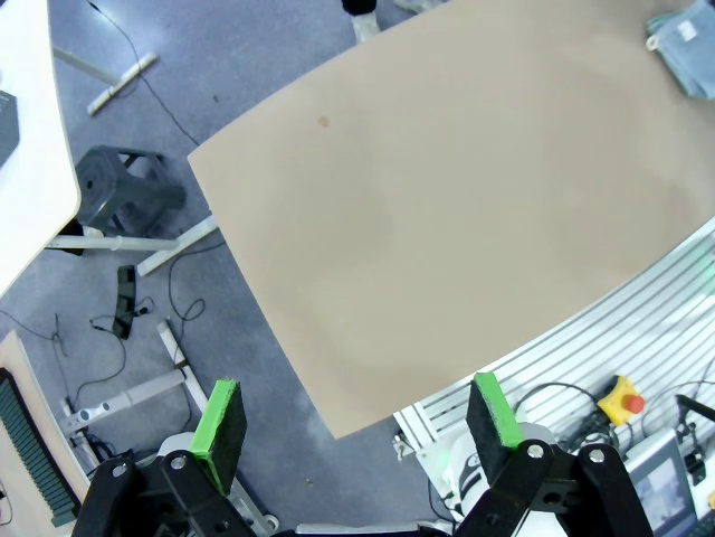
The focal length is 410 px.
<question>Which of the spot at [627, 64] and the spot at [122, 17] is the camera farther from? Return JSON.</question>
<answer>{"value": "spot at [122, 17]"}</answer>
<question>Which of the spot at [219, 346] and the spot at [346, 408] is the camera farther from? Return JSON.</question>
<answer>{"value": "spot at [219, 346]"}</answer>
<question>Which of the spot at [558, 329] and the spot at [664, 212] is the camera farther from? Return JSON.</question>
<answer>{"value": "spot at [558, 329]"}</answer>
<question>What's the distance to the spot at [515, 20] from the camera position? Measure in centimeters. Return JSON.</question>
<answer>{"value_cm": 60.8}</answer>
